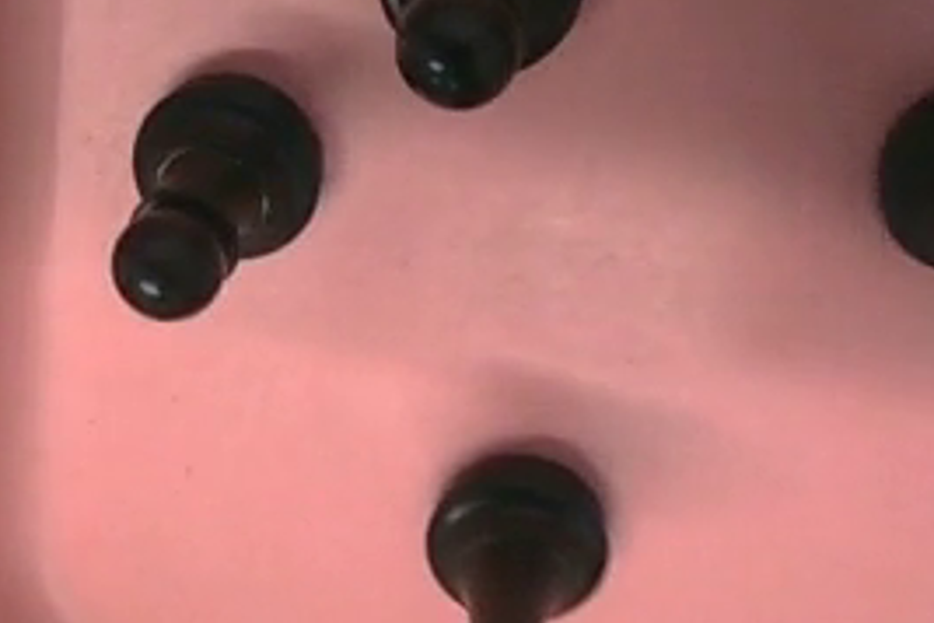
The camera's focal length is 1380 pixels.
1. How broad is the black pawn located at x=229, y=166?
0.6 inches
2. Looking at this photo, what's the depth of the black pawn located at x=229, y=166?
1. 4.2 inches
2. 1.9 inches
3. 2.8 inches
1
